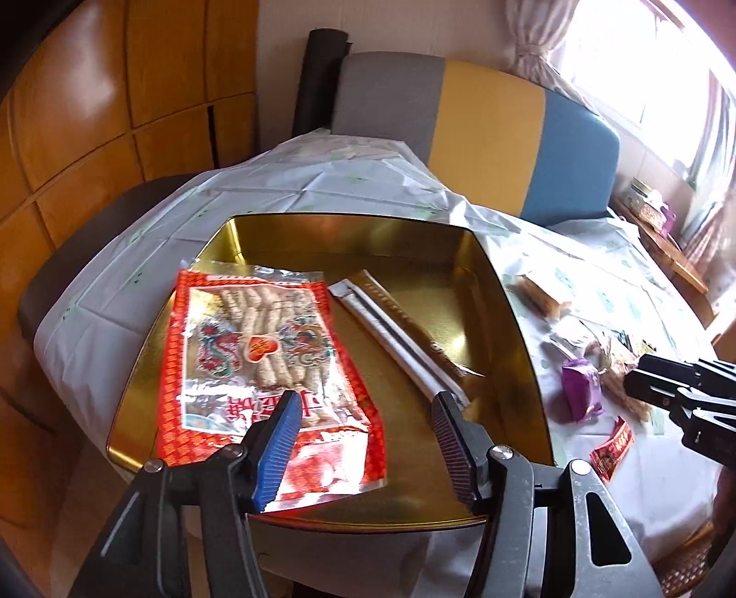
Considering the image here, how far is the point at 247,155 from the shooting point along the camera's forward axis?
3.732ft

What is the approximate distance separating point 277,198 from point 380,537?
0.465 m

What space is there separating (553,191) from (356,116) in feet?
2.520

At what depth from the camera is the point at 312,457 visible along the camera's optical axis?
152 millimetres

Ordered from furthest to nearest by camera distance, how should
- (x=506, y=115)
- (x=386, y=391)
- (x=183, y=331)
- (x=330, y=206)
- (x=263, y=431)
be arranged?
(x=506, y=115), (x=330, y=206), (x=386, y=391), (x=183, y=331), (x=263, y=431)

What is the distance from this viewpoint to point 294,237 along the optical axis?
304 mm

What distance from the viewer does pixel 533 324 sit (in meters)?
0.271

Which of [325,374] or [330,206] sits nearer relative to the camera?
[325,374]

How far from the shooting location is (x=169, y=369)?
137mm

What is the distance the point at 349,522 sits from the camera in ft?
0.476

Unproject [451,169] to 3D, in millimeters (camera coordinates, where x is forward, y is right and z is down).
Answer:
(861, 300, -533)

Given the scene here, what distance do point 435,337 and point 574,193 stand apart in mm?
1008

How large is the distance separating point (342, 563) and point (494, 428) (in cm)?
14.9

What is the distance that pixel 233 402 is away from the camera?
153 millimetres

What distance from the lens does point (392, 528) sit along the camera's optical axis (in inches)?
4.13

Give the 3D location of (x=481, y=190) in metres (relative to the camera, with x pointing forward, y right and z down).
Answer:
(0.874, 0.413, -0.466)

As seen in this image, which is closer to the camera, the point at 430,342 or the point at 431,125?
the point at 430,342

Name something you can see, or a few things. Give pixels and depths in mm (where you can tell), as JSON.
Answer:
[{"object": "gold tin tray", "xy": [477, 307], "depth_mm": 270}, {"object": "small red sachet", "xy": [614, 446]}, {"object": "red cracker bag", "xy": [258, 350], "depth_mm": 192}, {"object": "long gold-and-white packet", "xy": [405, 336], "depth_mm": 223}, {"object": "purple packet", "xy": [582, 391], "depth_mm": 190}]
